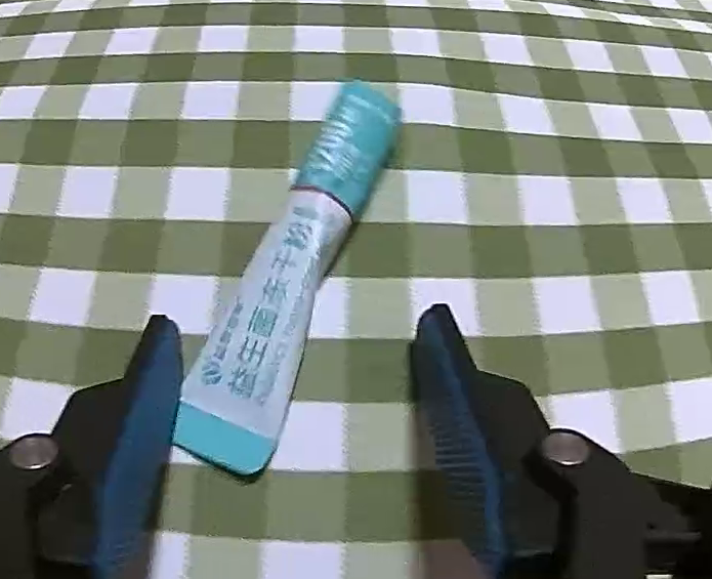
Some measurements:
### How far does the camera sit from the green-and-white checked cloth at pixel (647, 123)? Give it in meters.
0.167 meters

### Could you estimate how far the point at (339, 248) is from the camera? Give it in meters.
0.140 meters

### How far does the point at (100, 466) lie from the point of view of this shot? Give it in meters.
0.078 meters

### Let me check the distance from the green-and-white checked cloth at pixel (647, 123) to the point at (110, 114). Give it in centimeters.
15.3 centimeters

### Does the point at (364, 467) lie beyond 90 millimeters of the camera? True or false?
true

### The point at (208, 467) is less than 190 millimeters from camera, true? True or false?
true

